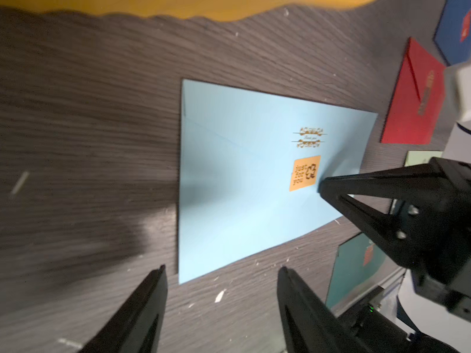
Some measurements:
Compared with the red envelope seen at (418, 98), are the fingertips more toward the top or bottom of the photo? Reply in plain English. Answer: The fingertips are nearer the bottom of the photo than the red envelope seen at (418, 98).
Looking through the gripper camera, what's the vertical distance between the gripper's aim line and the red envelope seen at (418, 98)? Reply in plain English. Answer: Looks like 4.9cm up.
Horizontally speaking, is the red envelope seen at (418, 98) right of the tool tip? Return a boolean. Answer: True
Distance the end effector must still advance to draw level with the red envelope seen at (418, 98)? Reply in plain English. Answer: It's 22.0cm.
